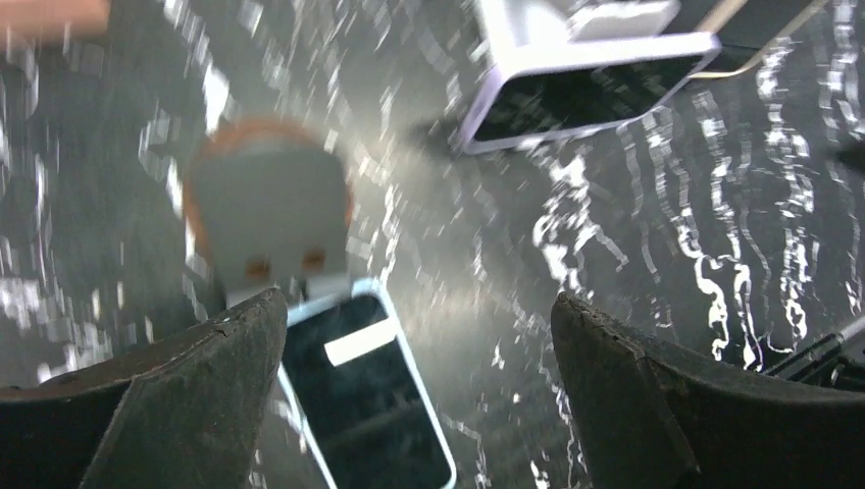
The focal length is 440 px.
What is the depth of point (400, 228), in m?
0.290
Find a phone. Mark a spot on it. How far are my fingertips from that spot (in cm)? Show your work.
Where the fingertips would meet: pixel (417, 301), depth ≈ 14.9 cm
Phone: pixel (350, 377), depth ≈ 26.8 cm
Forward = object depth - fingertip depth = 26.8 - 14.9 = 11.9 cm
Right of the fingertips ≈ -4.3 cm
Down from the fingertips ≈ 6.1 cm
Distance = √(forward² + right² + down²) = √(11.9² + (-4.3)² + 6.1²) = 14.0 cm
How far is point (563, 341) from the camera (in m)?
0.137
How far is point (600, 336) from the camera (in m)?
0.109
